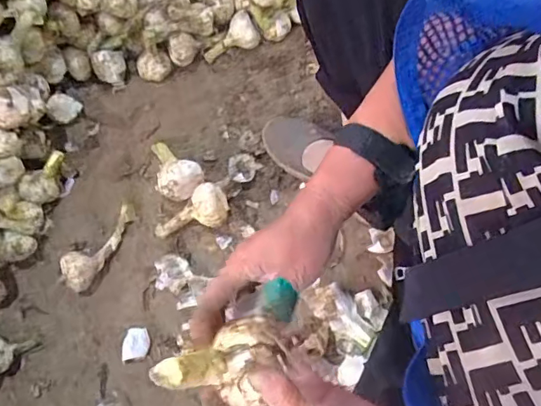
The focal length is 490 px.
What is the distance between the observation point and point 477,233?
261 millimetres

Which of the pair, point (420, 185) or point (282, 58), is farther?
point (282, 58)

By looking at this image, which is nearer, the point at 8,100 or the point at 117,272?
the point at 8,100

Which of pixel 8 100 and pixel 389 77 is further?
pixel 8 100

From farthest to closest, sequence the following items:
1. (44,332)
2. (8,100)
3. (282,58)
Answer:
1. (282,58)
2. (44,332)
3. (8,100)

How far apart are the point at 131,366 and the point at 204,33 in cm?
53.7

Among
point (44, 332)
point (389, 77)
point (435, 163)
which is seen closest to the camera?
point (435, 163)

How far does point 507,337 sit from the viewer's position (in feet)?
0.81

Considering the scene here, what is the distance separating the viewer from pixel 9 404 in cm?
68.2

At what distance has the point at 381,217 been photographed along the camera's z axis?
43.0cm

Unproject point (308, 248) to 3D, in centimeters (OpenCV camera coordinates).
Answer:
(2.8, 3.4, 35.8)

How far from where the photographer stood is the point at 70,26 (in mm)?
763

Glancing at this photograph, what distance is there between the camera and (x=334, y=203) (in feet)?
1.19

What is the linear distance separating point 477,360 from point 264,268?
0.15m

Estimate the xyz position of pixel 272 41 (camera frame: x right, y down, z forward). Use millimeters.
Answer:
(3, -279, 839)

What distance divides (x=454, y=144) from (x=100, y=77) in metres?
0.68

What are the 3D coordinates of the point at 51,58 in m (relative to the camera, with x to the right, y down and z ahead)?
(-0.337, -0.223, 0.747)

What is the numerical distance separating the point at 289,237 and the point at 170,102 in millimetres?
519

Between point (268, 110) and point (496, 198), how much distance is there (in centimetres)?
58.7

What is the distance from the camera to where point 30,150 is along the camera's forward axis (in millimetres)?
761

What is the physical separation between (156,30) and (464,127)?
60.5 cm

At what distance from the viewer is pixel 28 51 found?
71.5 cm

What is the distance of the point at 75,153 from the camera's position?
30.51 inches
